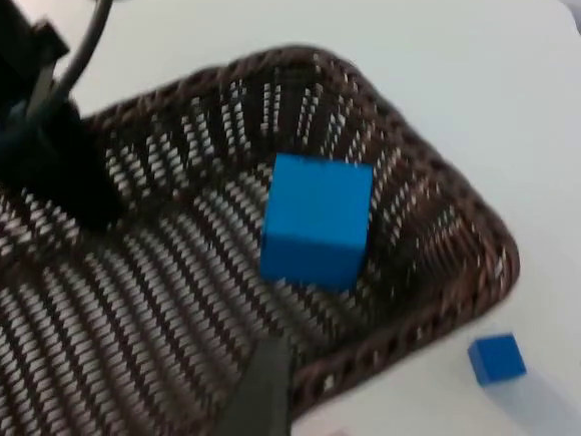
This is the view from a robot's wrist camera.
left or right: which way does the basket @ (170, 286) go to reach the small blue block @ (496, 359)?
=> Right
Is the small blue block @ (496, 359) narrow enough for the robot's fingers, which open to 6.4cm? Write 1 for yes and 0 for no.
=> 1
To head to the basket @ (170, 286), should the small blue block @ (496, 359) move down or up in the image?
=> Up
